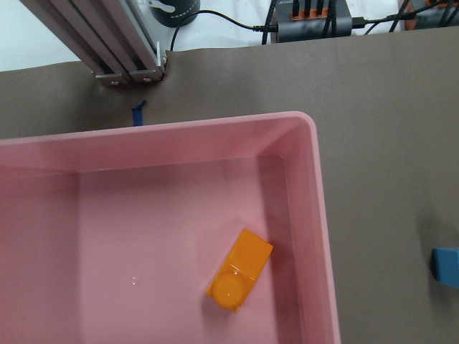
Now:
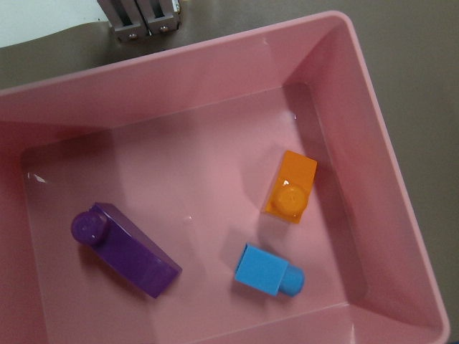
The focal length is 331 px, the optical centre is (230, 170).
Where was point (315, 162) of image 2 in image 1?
[270, 246]
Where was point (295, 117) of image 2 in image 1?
[264, 189]
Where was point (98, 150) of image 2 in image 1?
[62, 192]
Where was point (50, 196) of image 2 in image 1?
[9, 231]
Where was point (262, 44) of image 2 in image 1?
[223, 130]
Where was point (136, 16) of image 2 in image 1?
[117, 67]
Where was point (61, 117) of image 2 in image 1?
[23, 162]
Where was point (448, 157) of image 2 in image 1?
[419, 261]
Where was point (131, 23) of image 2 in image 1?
[112, 72]
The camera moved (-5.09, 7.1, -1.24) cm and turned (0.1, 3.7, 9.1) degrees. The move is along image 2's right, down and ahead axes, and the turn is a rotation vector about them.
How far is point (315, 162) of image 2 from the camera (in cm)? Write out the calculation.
Same point in image 1: (270, 246)
Lens distortion: small
Corrected for the turn = (270, 246) rotated by (-0.1, -3.7, -9.1) degrees = (260, 241)
Parallax in y = 241 - 162 = 79 px
Pixels from centre = 241 - 170 = 71 px
Depth = (focal length * move down - pixels from centre * move ahead) / parallax = (331 * 7.1 - 71 * (-1.24)) / 79 = (2350.1 - (-88.04)) / 79 = 2438.14 / 79 = 30.9 cm
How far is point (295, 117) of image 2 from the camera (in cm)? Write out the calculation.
Same point in image 1: (264, 189)
Lens distortion: small
Corrected for the turn = (264, 189) rotated by (-0.1, -3.7, -9.1) degrees = (245, 186)
Parallax in y = 186 - 117 = 69 px
Pixels from centre = 186 - 170 = 16 px
Depth = (focal length * move down - pixels from centre * move ahead) / parallax = (331 * 7.1 - 16 * (-1.24)) / 69 = (2350.1 - (-19.84)) / 69 = 2369.94 / 69 = 34.3 cm
